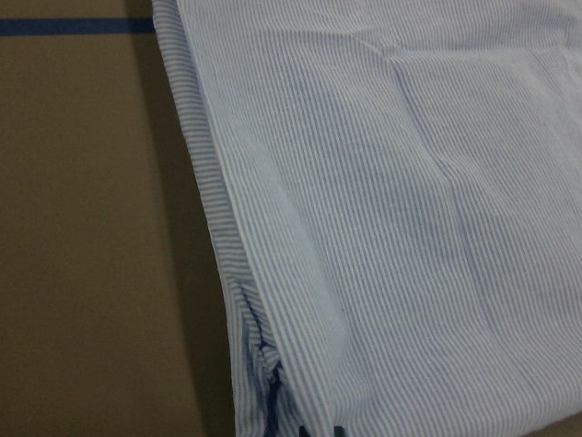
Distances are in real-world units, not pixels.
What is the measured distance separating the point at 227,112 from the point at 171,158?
34mm

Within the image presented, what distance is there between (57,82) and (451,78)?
21.2cm

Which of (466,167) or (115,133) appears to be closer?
(115,133)

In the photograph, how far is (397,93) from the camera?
24.0cm

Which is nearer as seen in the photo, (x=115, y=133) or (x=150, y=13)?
(x=115, y=133)

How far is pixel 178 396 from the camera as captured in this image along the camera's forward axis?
0.17 meters

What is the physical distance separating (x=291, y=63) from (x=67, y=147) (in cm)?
11.5

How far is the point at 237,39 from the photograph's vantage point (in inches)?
8.67

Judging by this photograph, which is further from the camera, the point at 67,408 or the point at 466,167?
the point at 466,167

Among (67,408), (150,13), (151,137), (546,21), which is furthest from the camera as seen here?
(546,21)

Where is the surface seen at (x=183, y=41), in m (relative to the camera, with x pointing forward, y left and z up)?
(0.211, 0.053, 0.087)

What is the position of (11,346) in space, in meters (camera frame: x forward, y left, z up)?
(0.157, 0.103, -0.047)

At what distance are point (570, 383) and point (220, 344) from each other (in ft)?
0.53

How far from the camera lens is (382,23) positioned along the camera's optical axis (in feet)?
0.84

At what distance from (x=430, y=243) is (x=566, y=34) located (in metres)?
0.22

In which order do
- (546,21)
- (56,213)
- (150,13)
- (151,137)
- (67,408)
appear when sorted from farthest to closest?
1. (546,21)
2. (150,13)
3. (151,137)
4. (56,213)
5. (67,408)

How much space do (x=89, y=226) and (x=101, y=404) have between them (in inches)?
2.77

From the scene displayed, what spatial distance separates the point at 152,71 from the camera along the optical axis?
0.21 m

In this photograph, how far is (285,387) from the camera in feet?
0.51

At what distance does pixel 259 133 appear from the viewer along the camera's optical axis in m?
0.21

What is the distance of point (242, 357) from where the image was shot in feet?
0.54

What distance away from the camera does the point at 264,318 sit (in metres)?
0.16

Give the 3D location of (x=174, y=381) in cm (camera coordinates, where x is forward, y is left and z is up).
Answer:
(16.9, 4.6, -6.4)
